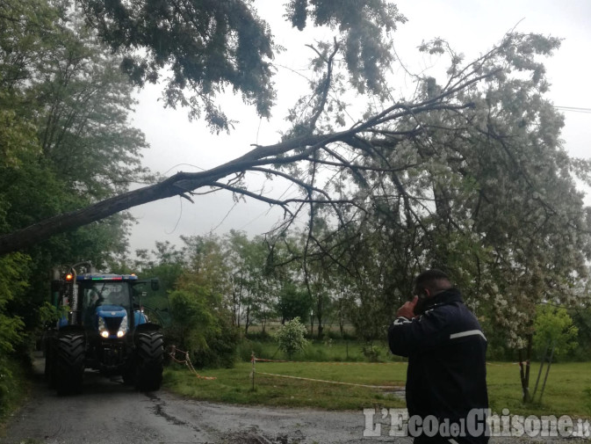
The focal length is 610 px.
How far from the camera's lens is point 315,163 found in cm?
933

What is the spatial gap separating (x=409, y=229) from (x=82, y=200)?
55.0 ft

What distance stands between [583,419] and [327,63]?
9372 mm

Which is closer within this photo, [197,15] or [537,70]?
[537,70]

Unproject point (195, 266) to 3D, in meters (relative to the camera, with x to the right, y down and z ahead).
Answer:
(-5.18, 2.32, 31.60)

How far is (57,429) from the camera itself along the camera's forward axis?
10.2 m

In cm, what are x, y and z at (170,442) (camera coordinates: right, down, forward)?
(-188, 333, 923)

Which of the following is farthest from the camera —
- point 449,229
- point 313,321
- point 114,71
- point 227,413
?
point 313,321

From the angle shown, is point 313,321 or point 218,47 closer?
point 218,47

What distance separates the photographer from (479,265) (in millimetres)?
7630

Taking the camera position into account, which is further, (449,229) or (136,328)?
(136,328)

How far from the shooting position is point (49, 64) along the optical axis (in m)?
22.3

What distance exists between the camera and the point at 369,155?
30.4 ft

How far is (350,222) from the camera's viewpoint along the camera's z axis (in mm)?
9121

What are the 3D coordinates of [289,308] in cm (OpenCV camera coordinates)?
(-45, 622, 4428)

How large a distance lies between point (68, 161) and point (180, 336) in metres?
8.58

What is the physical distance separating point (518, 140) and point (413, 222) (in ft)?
5.68

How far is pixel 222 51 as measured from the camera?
32.8 feet

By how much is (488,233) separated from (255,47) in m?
4.64

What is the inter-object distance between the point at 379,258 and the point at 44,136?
65.7ft

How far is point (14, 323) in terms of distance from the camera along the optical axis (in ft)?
40.5

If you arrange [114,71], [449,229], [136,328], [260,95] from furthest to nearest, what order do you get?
[114,71] > [136,328] > [260,95] > [449,229]

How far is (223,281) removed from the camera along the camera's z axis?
3258 cm
